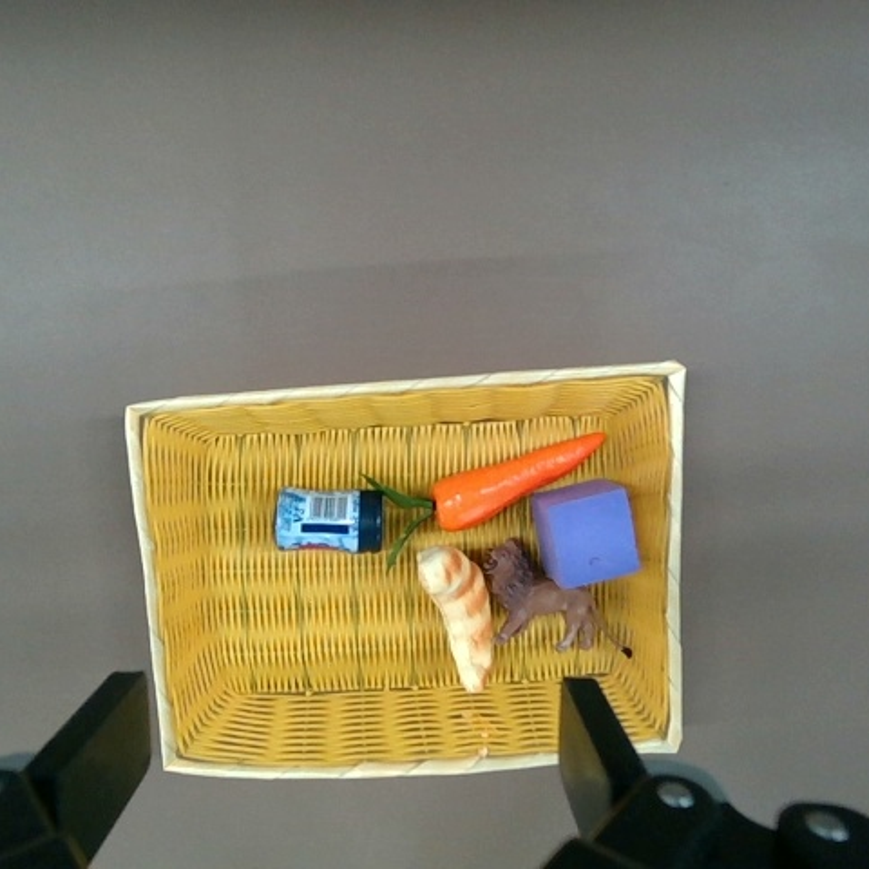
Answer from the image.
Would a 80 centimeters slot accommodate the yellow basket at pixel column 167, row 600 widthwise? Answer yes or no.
yes
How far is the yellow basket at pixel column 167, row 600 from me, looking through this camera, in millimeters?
512 millimeters
